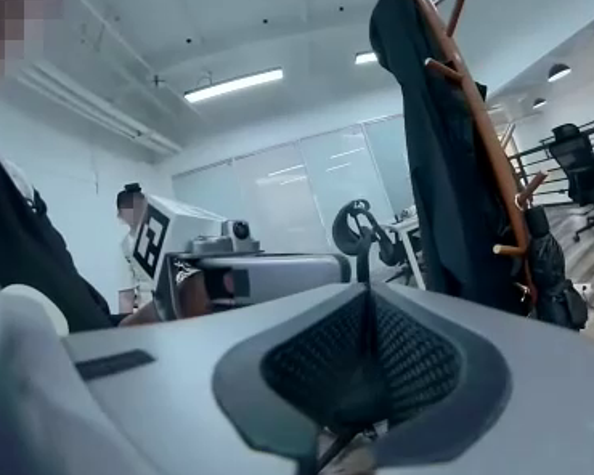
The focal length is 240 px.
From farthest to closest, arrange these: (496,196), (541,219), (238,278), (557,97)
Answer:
1. (557,97)
2. (496,196)
3. (541,219)
4. (238,278)

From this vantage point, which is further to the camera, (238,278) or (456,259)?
(456,259)

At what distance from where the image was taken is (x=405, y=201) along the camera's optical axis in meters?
3.65

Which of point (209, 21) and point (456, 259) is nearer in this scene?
point (456, 259)

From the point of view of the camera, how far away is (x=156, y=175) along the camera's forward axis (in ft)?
13.12

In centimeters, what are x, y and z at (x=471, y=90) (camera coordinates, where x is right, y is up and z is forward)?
(33.4, 28.1, 33.0)

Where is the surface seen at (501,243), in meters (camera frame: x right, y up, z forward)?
(0.411, -0.037, 0.392)

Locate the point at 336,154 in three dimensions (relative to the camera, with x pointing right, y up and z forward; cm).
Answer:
(59.3, 131.1, 371.1)

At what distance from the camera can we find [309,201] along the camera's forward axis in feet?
12.43

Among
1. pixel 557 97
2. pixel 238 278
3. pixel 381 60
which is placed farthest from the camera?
pixel 557 97

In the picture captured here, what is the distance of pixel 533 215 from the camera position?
307 millimetres

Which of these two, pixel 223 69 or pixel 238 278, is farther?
pixel 223 69

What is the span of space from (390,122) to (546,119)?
3229 mm

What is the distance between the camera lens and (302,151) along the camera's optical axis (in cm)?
375.4

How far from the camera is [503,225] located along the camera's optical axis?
15.21 inches

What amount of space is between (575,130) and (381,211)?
9.507 feet

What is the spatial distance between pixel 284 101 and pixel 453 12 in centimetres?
394.3

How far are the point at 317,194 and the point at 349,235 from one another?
2.94 meters

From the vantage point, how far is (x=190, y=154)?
12.909 feet

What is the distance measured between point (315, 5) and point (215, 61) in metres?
1.66

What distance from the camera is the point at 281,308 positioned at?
0.306 feet

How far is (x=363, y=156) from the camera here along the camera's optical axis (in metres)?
3.67

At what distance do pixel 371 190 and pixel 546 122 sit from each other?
3790 millimetres
